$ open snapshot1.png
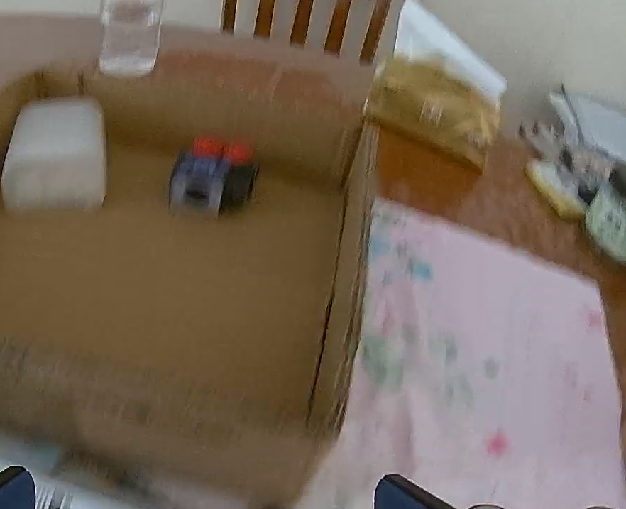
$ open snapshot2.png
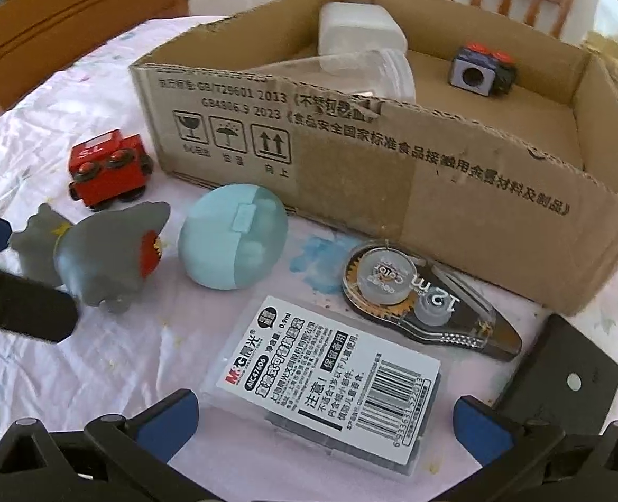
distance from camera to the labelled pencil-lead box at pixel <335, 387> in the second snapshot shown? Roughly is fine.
138 mm from the camera.
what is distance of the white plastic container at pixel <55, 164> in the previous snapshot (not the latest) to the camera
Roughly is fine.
287 mm, roughly.
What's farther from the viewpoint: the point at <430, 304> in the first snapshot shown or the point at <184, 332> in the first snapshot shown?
The point at <430, 304> in the first snapshot shown, I'd say.
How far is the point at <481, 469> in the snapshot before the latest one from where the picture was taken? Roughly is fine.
Estimated at 264 mm.
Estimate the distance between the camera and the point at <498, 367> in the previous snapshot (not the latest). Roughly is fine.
Around 321 mm.
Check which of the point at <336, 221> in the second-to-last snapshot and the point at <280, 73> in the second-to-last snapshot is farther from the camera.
My answer is the point at <280, 73> in the second-to-last snapshot.
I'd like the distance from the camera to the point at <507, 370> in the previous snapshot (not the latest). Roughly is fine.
About 322 mm.
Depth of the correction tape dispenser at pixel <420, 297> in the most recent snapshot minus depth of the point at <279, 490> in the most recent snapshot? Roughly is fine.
The correction tape dispenser at pixel <420, 297> in the most recent snapshot is 40 mm farther back.
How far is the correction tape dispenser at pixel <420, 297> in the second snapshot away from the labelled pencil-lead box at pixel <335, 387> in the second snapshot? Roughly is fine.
The distance is about 54 mm.
